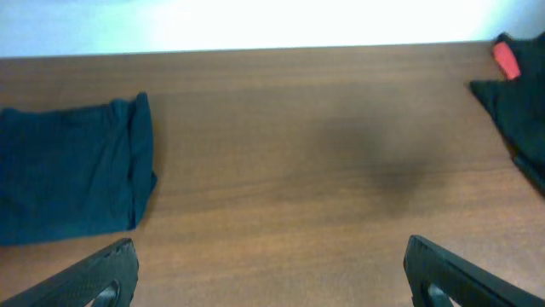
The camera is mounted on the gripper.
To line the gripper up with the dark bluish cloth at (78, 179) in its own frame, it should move 284 mm to the left and 137 mm down.
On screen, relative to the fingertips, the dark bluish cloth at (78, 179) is higher.
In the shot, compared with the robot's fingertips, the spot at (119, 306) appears lower.
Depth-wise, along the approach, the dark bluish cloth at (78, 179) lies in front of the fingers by 271 mm.
